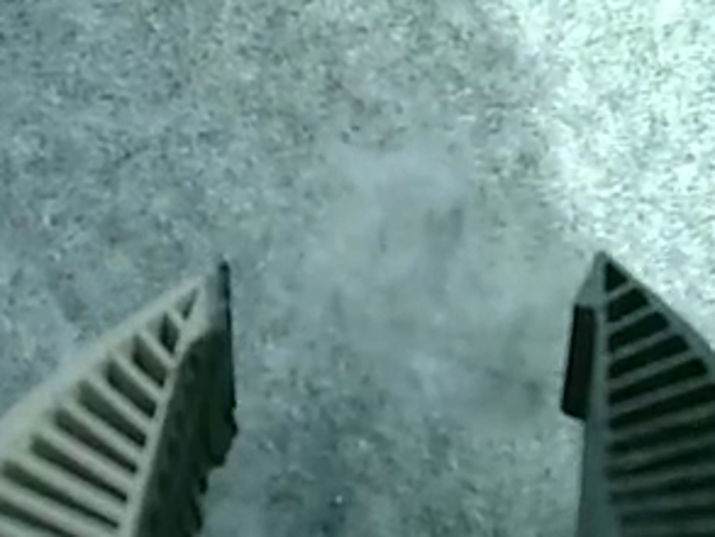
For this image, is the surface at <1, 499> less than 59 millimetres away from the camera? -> No
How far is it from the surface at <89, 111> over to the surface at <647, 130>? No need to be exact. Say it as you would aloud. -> Eighty-three millimetres
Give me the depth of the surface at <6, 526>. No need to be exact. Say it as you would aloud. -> Ninety-two millimetres
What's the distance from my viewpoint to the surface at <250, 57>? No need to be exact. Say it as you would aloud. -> One hundred fifty-nine millimetres
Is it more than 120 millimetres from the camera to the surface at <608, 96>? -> Yes
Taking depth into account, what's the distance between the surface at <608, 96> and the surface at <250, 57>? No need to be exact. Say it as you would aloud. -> Fifty-four millimetres
